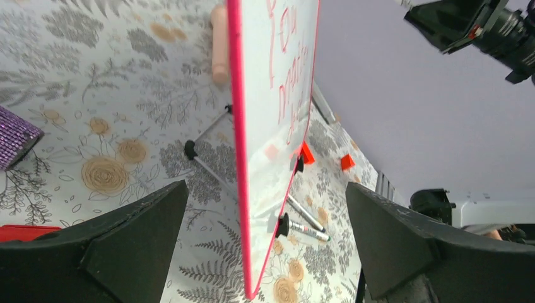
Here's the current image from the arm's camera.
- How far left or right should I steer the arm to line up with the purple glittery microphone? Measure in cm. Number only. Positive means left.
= 16.9
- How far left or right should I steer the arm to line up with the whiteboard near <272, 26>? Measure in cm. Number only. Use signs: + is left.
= -0.4
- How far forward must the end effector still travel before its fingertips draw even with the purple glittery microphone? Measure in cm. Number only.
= 4.7
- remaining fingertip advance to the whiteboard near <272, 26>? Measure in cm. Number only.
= 10.7
